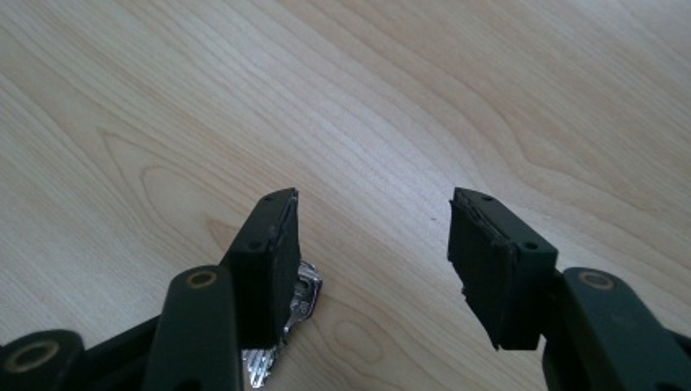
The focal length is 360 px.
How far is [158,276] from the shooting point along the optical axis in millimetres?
165

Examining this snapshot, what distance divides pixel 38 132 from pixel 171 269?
99 millimetres

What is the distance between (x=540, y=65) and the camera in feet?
0.601

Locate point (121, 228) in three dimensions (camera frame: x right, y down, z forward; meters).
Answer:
(-0.107, 0.016, 0.169)

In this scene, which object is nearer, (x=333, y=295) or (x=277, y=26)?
(x=333, y=295)

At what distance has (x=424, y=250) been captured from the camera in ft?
0.550

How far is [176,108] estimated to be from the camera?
0.179 m

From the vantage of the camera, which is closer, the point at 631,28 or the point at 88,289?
the point at 88,289

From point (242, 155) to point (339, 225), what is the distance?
5.9 cm

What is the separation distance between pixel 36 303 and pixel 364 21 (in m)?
0.210

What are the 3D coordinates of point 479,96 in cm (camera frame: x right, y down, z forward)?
(6.9, -5.0, 18.0)

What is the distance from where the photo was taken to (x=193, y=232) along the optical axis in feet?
0.552

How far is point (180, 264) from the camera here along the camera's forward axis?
16.6 centimetres

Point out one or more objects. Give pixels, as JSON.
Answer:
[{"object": "key", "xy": [297, 313]}]

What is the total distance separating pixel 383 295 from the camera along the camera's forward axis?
164 millimetres

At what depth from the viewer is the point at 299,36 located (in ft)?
0.607
